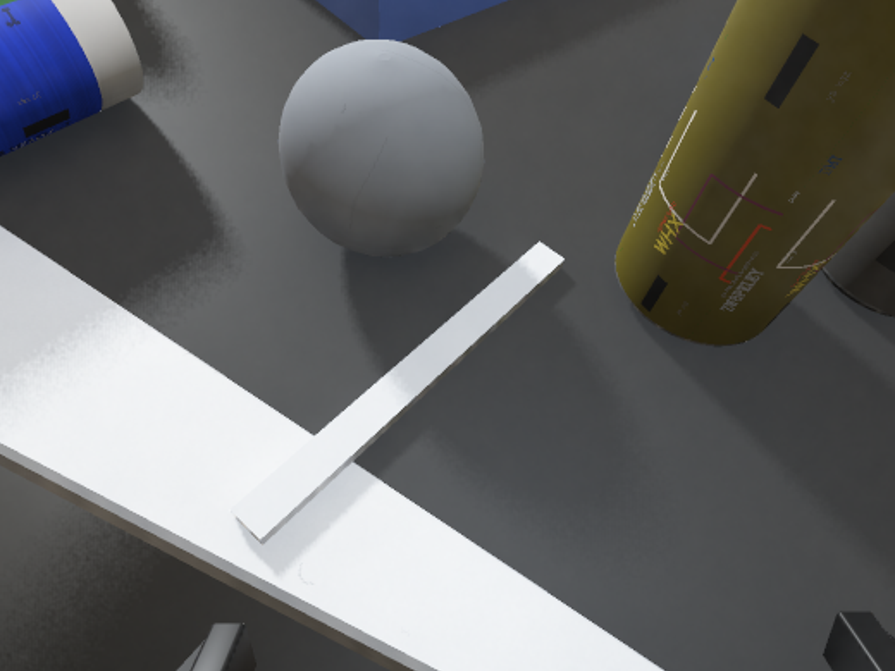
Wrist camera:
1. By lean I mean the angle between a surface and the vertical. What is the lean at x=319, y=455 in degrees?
90°
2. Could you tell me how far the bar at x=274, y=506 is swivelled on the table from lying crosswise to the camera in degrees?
49°
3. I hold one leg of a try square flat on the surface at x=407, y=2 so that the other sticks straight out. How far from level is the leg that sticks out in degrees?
0°
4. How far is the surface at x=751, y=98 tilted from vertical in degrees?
0°
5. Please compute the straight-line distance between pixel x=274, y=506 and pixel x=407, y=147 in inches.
4 inches
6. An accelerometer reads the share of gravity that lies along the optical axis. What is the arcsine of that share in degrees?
54°
